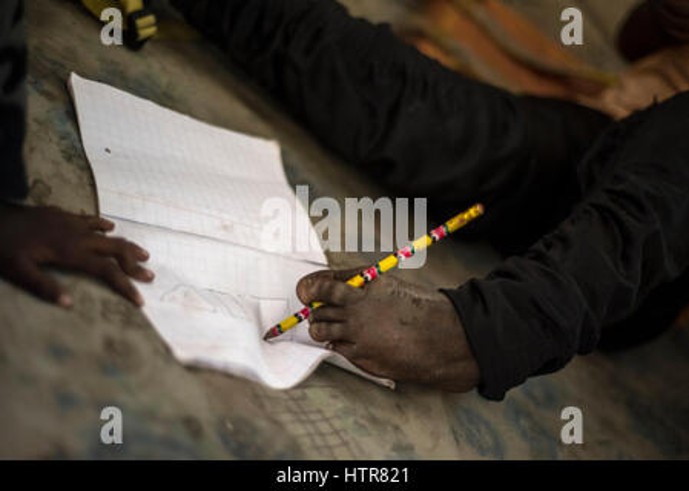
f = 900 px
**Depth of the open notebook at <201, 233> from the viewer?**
0.572 metres.

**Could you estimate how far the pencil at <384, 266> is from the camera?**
0.571 metres.

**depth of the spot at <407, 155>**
0.727 metres.

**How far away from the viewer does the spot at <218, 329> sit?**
0.518 metres.

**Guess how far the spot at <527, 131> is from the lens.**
0.742 metres.

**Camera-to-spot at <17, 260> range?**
0.470 metres.

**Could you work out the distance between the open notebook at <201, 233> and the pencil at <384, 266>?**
0.118 metres.

